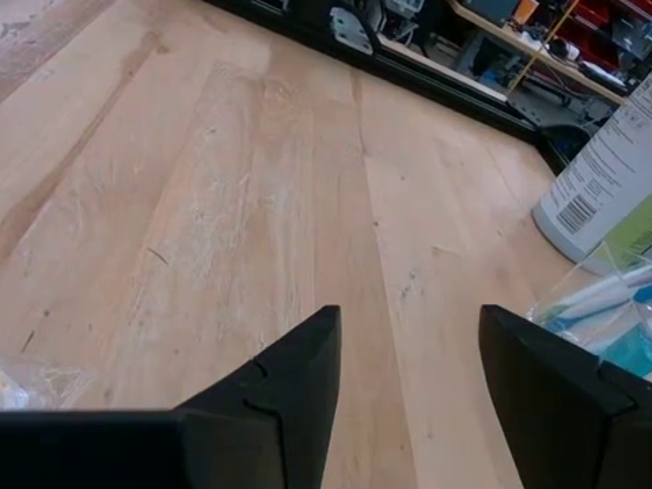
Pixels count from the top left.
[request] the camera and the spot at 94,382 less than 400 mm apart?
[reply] Yes
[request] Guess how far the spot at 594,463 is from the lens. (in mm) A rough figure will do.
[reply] Around 58 mm
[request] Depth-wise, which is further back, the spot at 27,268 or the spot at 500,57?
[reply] The spot at 500,57
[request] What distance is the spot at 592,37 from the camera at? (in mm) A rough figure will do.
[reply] Around 3219 mm
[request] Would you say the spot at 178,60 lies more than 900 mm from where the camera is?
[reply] No
